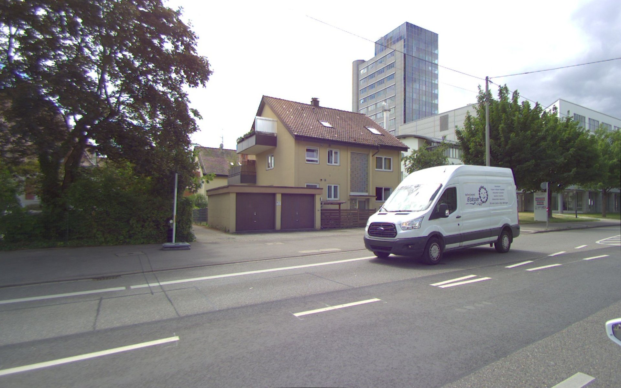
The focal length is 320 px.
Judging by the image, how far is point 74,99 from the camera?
8.47m

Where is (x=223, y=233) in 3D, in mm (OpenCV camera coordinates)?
(-4714, 1880, 16678)

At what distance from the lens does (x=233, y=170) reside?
32.1 m

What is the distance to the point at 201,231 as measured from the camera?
59.5 feet

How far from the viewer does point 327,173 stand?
25385mm

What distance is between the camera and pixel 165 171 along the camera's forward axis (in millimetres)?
11534

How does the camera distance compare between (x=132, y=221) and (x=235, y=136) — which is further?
(x=235, y=136)

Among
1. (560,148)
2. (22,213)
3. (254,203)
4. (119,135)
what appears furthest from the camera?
(560,148)

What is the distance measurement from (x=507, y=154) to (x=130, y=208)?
83.3ft

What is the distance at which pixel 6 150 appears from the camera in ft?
35.3

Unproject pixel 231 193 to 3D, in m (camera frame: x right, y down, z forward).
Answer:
(-4.61, -0.14, 18.00)

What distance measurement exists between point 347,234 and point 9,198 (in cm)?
1316

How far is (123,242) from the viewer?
11.5 meters

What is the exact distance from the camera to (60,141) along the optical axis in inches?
362

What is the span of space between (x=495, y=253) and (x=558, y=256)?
1.48 m

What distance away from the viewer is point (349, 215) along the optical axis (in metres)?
22.6

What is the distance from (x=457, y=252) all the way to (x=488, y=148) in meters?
19.0

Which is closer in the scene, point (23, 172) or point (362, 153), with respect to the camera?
point (23, 172)

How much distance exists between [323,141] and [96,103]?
1698 cm

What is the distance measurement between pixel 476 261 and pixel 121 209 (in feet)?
38.9

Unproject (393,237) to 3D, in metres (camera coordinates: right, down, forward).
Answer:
(2.25, 1.10, 8.82)

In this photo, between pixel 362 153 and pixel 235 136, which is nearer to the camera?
pixel 362 153

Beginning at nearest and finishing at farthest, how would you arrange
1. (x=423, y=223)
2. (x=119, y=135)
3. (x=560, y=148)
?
(x=423, y=223) → (x=119, y=135) → (x=560, y=148)
